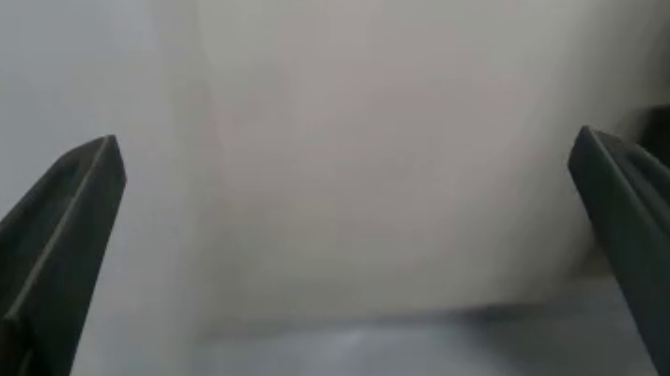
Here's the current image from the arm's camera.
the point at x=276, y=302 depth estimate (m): 0.737
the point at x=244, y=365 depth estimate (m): 0.803
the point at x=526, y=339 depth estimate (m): 0.860
